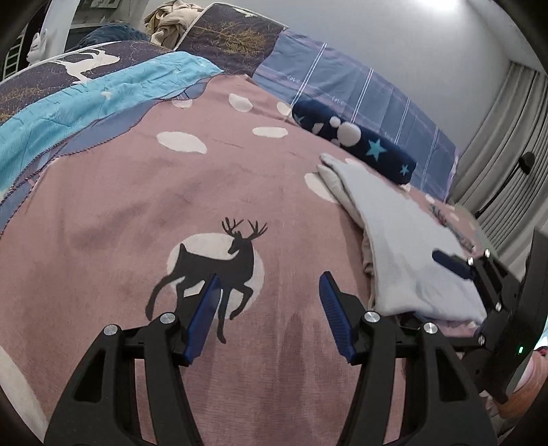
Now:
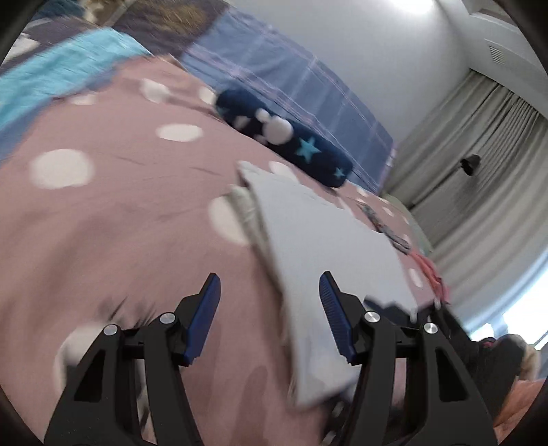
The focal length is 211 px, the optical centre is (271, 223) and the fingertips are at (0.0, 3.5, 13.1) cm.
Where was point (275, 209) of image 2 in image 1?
[355, 185]
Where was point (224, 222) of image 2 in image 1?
[316, 187]
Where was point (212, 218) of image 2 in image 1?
[307, 183]
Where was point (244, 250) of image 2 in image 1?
[332, 205]
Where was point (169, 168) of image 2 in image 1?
[268, 152]
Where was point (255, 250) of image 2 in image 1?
[342, 207]
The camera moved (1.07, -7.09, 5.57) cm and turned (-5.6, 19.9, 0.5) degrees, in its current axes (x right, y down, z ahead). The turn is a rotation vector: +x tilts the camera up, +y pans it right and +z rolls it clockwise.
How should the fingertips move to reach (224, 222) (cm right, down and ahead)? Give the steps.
Match in image 1: (316, 187)
Lens distortion: small
Without the rotation = (316, 187) rotated by (5.6, -19.9, -0.5) degrees = (242, 166)
Parallax in y = 166 - 222 = -56 px
Pixels from centre = 166 - 223 = -57 px
Depth = (focal length * move down - pixels from centre * move ahead) / parallax = (211 * (-7.09) - (-57) * 5.57) / (-56) = (-1495.99 - (-317.49)) / (-56) = -1178.5 / (-56) = 21.0 cm
Right of the camera = (x - centre x) * depth / focal length = (224 - 271) * 21.0 / 211 = -4.7 cm
Down from the camera = (y - centre y) * depth / focal length = (222 - 223) * 21.0 / 211 = -0.1 cm
Offset = (right, down, depth) - fingertips = (-4.7, -0.1, 21.0) - (0.0, 3.5, 13.1) = (-4.7, -3.6, 7.9) cm
Between the fingers? no
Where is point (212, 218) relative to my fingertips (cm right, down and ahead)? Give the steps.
Match in image 1: (307, 183)
Lens distortion: small
Without the rotation = (307, 183) rotated by (5.6, -19.9, -0.5) degrees = (232, 161)
Parallax in y = 161 - 218 = -57 px
Pixels from centre = 161 - 223 = -62 px
Depth = (focal length * move down - pixels from centre * move ahead) / parallax = (211 * (-7.09) - (-62) * 5.57) / (-57) = (-1495.99 - (-345.34)) / (-57) = -1150.65 / (-57) = 20.2 cm
Right of the camera: about -5.8 cm
Down from the camera: about -0.5 cm
Offset = (right, down, depth) - fingertips = (-5.8, -0.5, 20.2) - (0.0, 3.5, 13.1) = (-5.8, -4.0, 7.1) cm
Between the fingers? no
